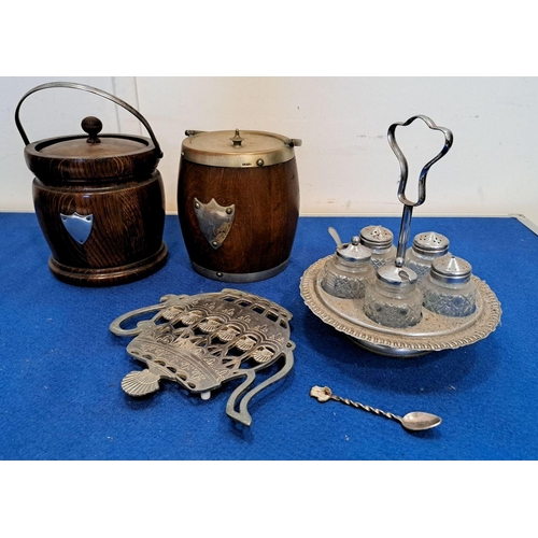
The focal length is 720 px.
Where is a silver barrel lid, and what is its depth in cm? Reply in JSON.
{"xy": [238, 149], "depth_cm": 76.4}
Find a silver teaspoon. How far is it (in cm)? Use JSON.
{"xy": [405, 421], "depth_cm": 62.1}
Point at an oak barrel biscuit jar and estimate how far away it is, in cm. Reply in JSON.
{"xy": [99, 200], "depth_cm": 75.6}
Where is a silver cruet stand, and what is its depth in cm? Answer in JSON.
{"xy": [429, 320], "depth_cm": 65.9}
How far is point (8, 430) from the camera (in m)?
0.61
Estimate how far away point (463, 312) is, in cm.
66.2
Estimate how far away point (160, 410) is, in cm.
63.5
